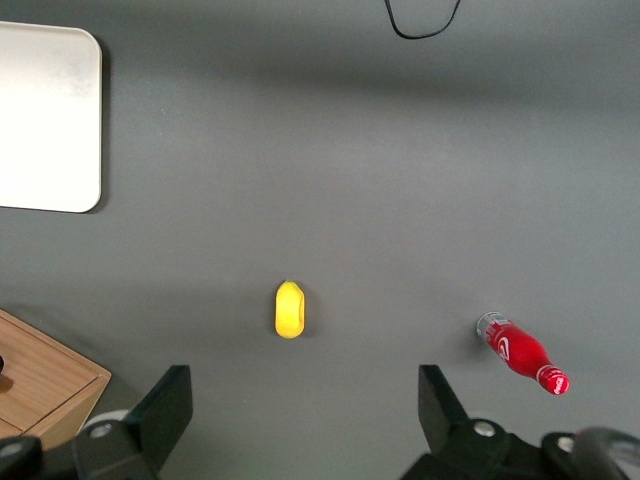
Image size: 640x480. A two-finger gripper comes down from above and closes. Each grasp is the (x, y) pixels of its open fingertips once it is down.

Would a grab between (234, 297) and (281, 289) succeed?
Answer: No

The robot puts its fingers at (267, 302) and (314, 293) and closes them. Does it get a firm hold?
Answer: Yes

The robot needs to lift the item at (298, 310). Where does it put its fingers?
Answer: [[271, 308], [311, 309]]

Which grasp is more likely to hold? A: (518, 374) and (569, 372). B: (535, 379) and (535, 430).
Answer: A

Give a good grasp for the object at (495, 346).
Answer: [[541, 399], [548, 346]]

